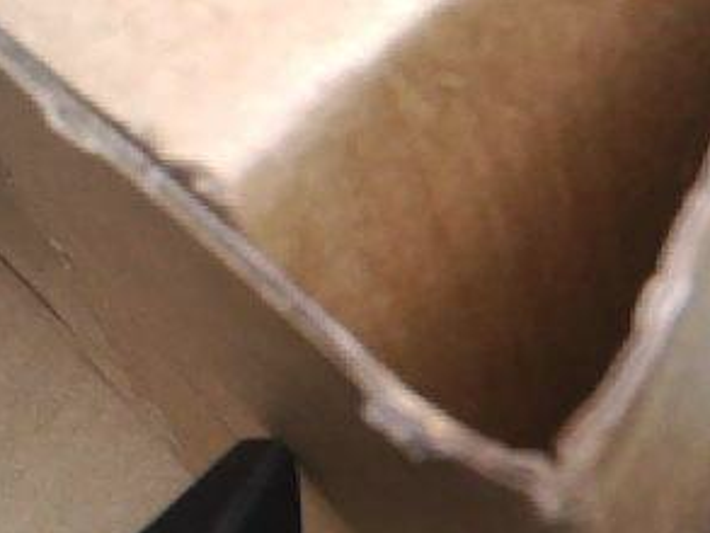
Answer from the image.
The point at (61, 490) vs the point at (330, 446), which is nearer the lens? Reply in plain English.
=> The point at (330, 446) is nearer the lens.
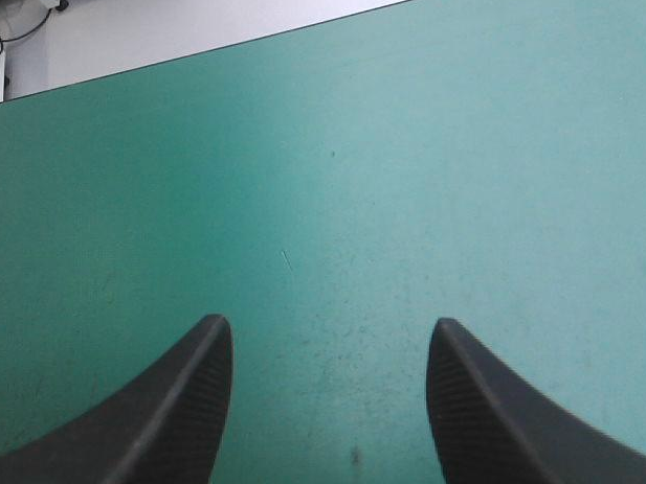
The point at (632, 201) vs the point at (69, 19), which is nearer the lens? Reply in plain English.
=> The point at (632, 201) is nearer the lens.
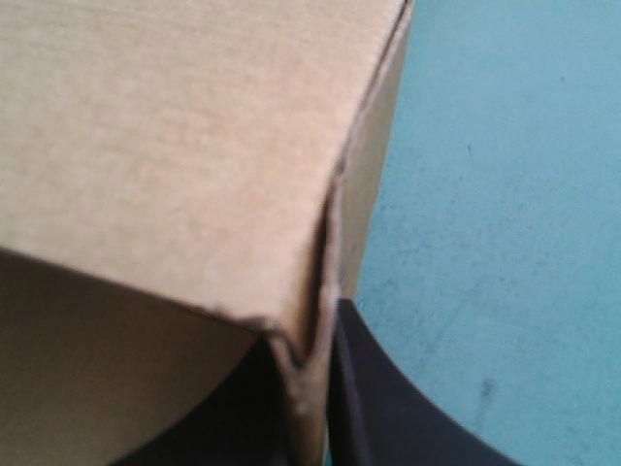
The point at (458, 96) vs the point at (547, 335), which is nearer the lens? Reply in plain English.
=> The point at (547, 335) is nearer the lens.
